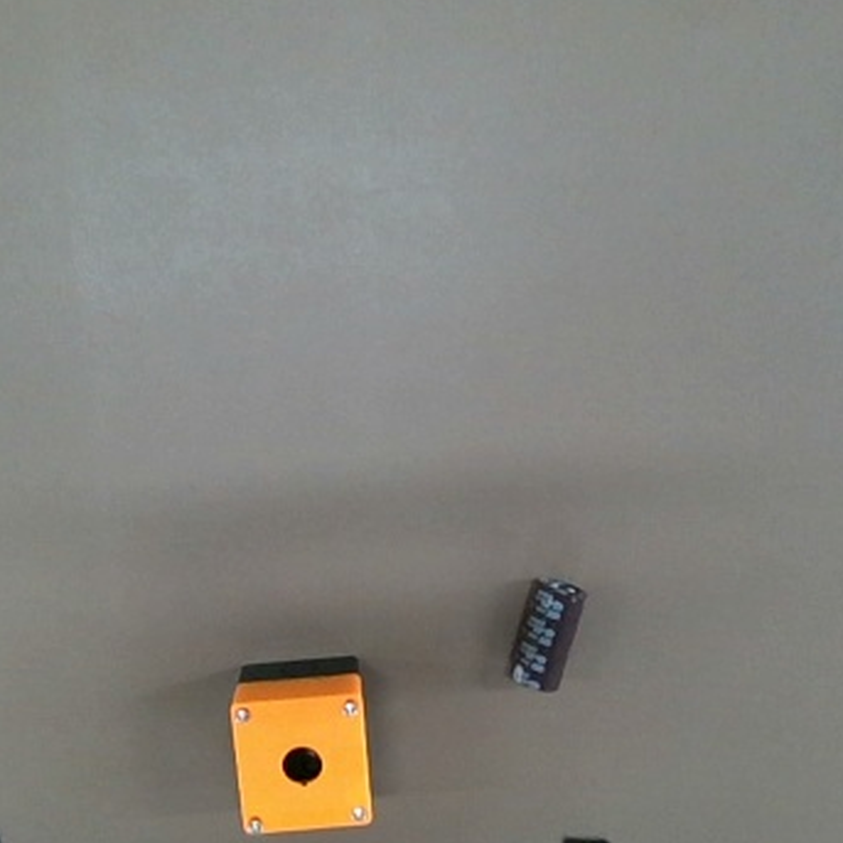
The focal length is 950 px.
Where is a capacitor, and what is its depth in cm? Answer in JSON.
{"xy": [546, 632], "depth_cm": 54.6}
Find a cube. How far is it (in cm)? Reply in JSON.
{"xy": [298, 755], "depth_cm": 53.2}
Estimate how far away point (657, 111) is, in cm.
51.4
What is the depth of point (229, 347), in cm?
53.3
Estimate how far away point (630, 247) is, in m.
0.527
